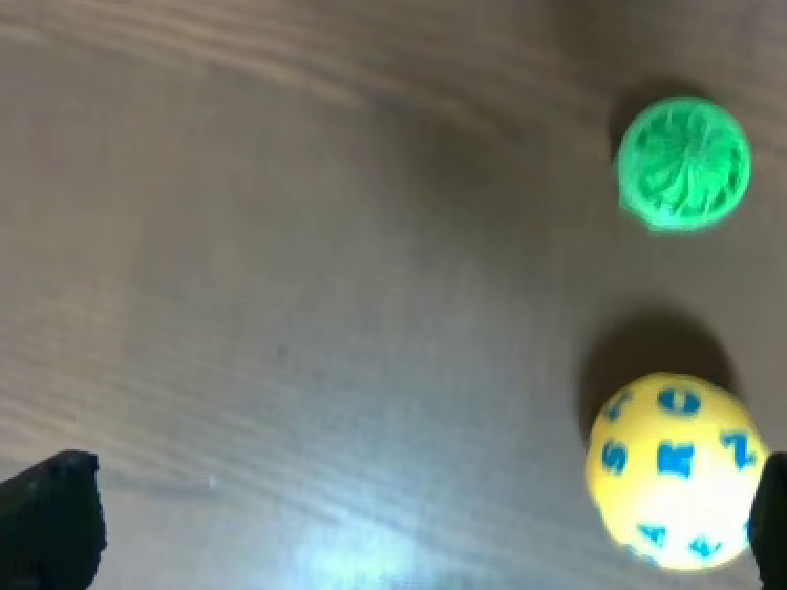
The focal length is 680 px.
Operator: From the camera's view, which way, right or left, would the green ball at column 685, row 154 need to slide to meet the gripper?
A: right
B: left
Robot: B
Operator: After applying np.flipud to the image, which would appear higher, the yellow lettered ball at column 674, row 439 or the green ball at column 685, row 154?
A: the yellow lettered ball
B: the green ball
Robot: A
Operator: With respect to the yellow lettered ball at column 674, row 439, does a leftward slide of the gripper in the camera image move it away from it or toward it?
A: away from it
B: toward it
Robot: A
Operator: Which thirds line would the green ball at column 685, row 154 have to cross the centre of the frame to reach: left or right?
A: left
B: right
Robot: A
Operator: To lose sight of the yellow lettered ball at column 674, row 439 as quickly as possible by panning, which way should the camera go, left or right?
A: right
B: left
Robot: B
